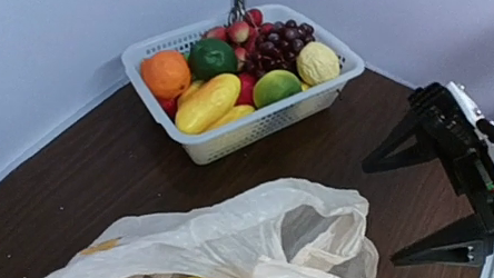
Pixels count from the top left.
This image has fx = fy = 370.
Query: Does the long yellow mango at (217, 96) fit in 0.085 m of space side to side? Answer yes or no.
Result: Yes
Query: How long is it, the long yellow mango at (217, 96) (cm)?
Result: 11.3 cm
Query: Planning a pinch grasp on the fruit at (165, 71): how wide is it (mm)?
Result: 66 mm
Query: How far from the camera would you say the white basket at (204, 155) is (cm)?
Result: 53.1 cm
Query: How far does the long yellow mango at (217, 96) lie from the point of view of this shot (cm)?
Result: 50.7 cm
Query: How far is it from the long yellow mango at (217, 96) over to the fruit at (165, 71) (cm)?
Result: 8.9 cm
